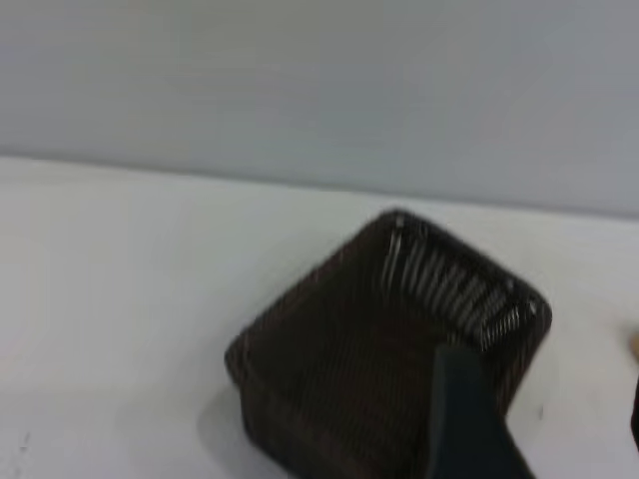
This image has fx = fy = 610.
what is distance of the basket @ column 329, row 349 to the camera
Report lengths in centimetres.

Somewhere near 60 centimetres.

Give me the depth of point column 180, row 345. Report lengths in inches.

Around 22 inches.

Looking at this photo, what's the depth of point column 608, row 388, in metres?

0.67 metres.

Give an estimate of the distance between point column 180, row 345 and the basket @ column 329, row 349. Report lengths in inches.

Around 6 inches.

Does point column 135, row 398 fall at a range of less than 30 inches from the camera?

yes

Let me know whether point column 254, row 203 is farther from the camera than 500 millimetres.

yes

